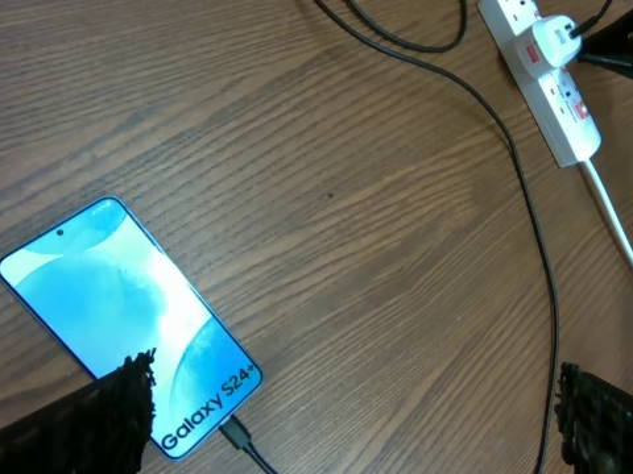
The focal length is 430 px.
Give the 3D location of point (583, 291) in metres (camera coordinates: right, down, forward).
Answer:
(0.291, 0.060, 0.438)

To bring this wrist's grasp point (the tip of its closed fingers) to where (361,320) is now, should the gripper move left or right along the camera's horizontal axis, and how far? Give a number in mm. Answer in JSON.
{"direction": "right", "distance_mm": 28}

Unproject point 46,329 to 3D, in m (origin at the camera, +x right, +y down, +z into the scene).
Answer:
(-0.154, 0.053, 0.260)

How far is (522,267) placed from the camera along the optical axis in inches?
16.10

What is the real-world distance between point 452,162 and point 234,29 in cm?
22.0

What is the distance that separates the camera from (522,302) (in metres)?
0.402

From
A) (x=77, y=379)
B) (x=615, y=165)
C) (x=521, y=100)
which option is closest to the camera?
(x=77, y=379)

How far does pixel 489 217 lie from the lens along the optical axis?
403 millimetres

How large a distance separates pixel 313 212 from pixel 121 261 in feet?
0.446

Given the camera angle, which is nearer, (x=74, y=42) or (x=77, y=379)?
(x=77, y=379)

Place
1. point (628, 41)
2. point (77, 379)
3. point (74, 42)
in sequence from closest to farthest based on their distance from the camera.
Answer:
point (77, 379) → point (74, 42) → point (628, 41)

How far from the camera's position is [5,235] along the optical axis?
264mm

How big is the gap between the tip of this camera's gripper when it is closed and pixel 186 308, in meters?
0.211

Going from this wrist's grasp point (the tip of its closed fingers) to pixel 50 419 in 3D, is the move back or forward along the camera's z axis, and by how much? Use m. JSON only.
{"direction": "back", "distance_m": 0.022}

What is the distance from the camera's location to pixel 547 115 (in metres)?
0.432

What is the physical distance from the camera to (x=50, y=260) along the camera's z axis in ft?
0.860

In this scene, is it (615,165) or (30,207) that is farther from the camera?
(615,165)

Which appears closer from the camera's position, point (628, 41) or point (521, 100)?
point (628, 41)

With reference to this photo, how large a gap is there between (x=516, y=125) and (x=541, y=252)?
136 mm

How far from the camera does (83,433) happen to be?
0.259 feet

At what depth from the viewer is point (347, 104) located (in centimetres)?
36.2

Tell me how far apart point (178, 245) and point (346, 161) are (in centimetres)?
14.6

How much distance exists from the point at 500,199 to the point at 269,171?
23.3 cm

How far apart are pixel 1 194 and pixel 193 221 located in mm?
106

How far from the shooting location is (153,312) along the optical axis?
0.277 meters

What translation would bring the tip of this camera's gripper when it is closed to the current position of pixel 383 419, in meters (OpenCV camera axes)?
(0.044, 0.110, 0.237)

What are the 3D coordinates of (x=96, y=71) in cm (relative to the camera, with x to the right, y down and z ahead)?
(-14.3, -10.9, 29.5)
